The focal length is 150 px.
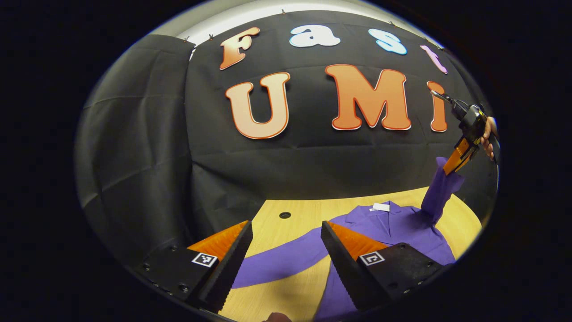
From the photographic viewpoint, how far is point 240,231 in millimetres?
124

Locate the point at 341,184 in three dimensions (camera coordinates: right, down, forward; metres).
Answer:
(0.272, 0.106, 0.656)

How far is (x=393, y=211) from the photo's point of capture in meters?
0.473

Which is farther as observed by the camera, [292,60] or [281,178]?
[281,178]

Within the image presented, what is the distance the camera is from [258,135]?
2.077ft

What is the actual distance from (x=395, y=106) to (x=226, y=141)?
822 mm

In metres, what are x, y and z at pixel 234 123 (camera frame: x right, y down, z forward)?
(-0.253, -0.236, 0.648)

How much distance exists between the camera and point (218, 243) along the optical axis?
94 millimetres

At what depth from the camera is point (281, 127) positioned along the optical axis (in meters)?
0.588

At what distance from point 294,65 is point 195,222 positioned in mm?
1117

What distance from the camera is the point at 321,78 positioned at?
45.9 centimetres

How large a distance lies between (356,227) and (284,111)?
613mm

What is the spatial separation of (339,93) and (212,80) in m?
0.662

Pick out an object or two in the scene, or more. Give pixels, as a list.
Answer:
- sleeve (438, 192)

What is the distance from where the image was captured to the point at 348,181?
63.8cm

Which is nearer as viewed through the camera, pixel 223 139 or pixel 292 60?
pixel 292 60

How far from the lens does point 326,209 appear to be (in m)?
0.642

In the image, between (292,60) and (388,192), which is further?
(388,192)
